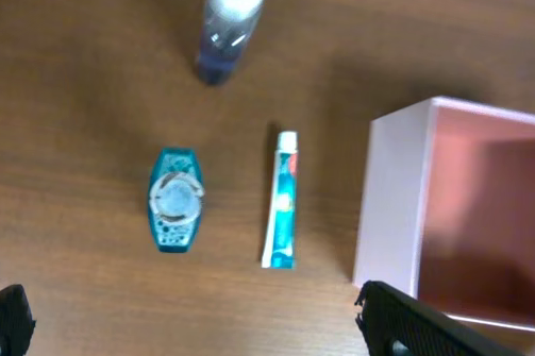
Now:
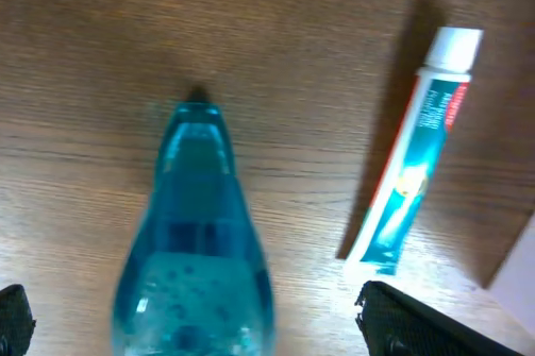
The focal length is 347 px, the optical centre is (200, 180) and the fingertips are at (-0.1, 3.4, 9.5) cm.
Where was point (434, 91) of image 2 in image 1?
[282, 158]
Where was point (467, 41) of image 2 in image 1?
[290, 136]
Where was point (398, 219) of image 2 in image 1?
[284, 227]
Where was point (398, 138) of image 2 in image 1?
[272, 183]
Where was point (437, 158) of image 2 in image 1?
[294, 190]
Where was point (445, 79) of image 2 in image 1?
[285, 152]
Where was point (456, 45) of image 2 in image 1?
[287, 137]
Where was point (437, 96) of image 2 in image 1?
[284, 159]
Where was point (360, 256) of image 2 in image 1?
[269, 256]
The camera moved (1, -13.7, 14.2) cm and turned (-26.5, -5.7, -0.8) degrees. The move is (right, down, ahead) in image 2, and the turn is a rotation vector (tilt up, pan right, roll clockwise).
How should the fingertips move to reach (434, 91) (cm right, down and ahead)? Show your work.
Same point in image 1: (282, 158)
Lens distortion: small
With the camera's turn undone = (282, 158) rotated by (26.5, 5.7, 0.8) degrees = (338, -24)
Disparity in y = -24 - 91 = -115 px
Pixels from centre = -24 - 180 = -204 px
Depth = (focal length * move down - pixels from centre * move ahead) / disparity = (347 * (-13.7) - (-204) * 14.2) / (-115) = (-4753.9 - (-2896.8)) / (-115) = -1857.1 / (-115) = 16.1 cm
Right of the camera ~ 11.0 cm
Down from the camera ~ -4.2 cm
Offset = (right, down, depth) - fingertips = (11.0, -4.2, 16.1) - (-0.1, 3.4, 9.5) = (11.1, -7.6, 6.6) cm
Between the fingers? no
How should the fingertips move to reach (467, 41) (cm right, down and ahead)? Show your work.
Same point in image 1: (290, 136)
Lens distortion: small
With the camera's turn undone = (290, 136) rotated by (26.5, 5.7, 0.8) degrees = (353, -55)
Disparity in x = 353 - 467 = -114 px
Pixels from centre = 353 - 200 = 153 px
Depth = (focal length * move right - pixels from centre * move ahead) / disparity = (347 * 1 - 153 * 14.2) / (-114) = (347 - 2172.6) / (-114) = -1825.6 / (-114) = 16.0 cm
Right of the camera ~ 12.5 cm
Down from the camera ~ -6.5 cm
Offset = (right, down, depth) - fingertips = (12.5, -6.5, 16.0) - (-0.1, 3.4, 9.5) = (12.6, -9.9, 6.5) cm
Between the fingers? no
